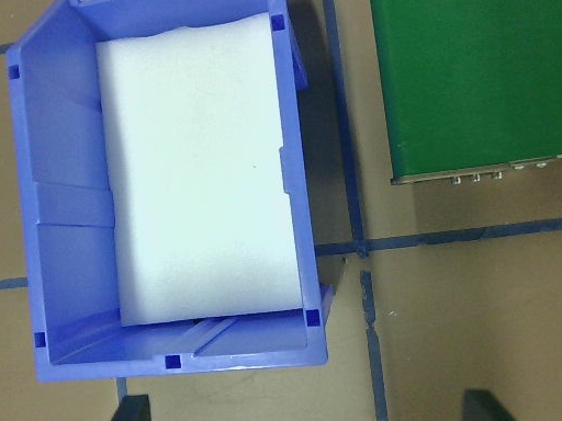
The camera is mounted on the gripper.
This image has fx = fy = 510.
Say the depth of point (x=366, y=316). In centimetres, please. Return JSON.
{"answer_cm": 45}
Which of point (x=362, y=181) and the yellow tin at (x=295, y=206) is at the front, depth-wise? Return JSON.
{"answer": null}
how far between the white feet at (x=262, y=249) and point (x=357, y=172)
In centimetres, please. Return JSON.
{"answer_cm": null}
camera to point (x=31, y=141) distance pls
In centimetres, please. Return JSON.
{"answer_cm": 36}
